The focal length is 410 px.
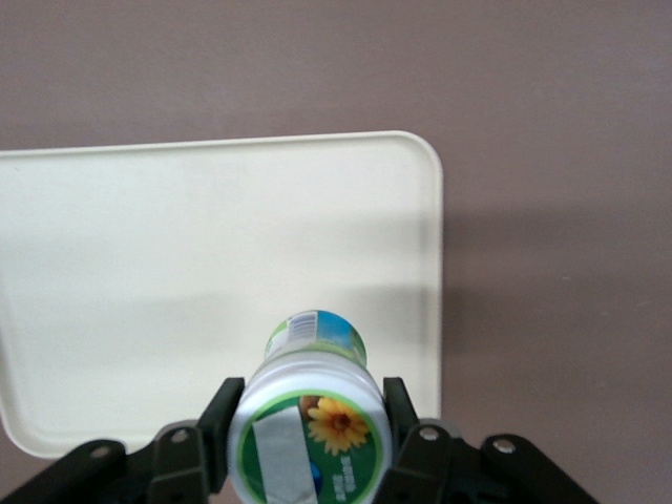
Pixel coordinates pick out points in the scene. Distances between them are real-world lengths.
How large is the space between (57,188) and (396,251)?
0.898 feet

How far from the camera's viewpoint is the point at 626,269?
0.33 metres

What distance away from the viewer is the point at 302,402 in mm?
124

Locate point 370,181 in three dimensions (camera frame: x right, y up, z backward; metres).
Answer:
(0.022, 0.055, -0.311)

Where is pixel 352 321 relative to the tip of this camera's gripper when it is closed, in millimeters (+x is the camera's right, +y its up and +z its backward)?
(19, -5, -184)

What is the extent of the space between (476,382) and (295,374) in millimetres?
271

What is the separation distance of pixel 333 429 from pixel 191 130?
26.0 centimetres

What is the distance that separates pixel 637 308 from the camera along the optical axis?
0.33 meters

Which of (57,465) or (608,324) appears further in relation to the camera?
(608,324)

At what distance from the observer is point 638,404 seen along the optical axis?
353mm

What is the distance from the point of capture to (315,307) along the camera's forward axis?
336 millimetres

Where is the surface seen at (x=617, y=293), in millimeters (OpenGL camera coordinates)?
(228, -34, -330)

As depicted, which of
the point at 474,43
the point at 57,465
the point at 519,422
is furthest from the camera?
the point at 519,422

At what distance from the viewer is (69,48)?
29.6cm

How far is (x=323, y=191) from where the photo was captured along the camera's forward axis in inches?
12.37

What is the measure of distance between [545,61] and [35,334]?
0.47m

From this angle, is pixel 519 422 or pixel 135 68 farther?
pixel 519 422

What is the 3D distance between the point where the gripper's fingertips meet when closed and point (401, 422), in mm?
50

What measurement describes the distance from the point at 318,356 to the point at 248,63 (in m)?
0.24

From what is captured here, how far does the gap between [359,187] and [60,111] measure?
0.24 m

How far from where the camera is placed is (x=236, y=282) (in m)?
0.33

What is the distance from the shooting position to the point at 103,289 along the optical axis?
336mm

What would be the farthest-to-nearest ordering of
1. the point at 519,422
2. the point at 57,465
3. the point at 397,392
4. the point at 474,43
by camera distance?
the point at 519,422
the point at 474,43
the point at 397,392
the point at 57,465

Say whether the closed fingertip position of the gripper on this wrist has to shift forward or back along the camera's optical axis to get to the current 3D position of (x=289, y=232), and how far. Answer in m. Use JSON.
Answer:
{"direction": "forward", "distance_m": 0.167}

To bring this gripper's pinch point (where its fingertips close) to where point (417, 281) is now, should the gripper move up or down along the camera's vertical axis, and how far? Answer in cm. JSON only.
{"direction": "up", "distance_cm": 3.0}

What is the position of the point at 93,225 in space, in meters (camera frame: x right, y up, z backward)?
(-0.199, 0.022, -0.324)

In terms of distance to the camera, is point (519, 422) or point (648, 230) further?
point (519, 422)
